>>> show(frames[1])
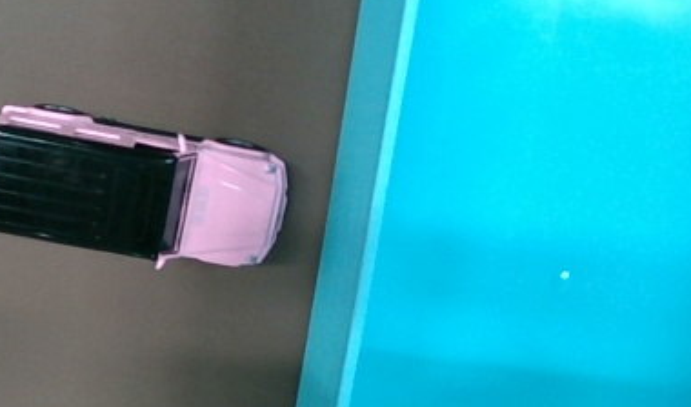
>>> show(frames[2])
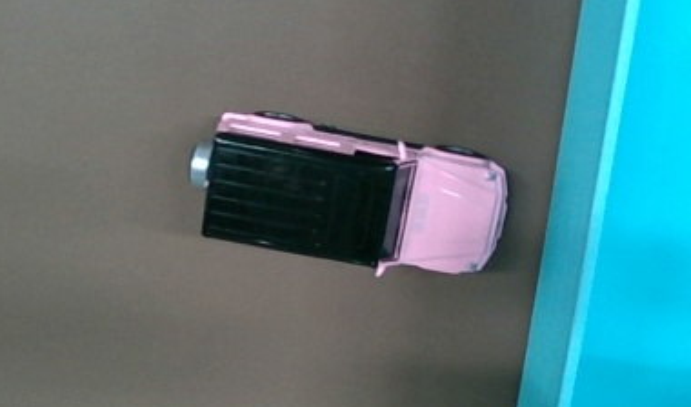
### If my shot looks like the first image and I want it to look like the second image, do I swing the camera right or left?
left

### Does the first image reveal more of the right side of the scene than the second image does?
yes

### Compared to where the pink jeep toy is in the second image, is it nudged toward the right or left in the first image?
left

